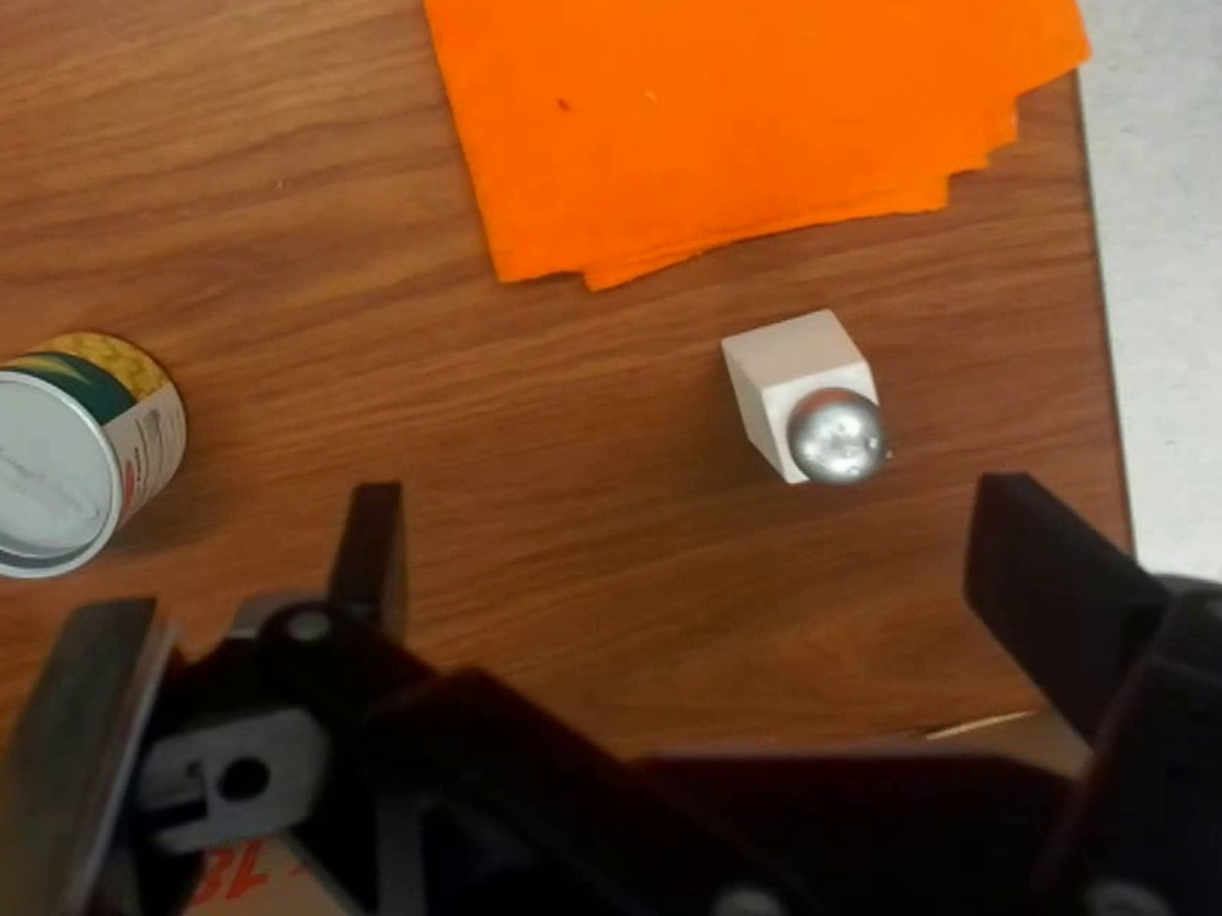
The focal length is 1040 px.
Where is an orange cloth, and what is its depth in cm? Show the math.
Pixel: (736, 57)
Endpoints: (447, 90), (1026, 90)
Apparent size = 1026 - 447 = 579 px
True size ~ 17.5 cm
Depth = focal length * true size / apparent size = 1040 * 17.5 / 579 = 31.4 cm
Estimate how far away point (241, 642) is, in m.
0.113
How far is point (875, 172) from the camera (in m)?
0.324
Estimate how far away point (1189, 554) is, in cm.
113.1
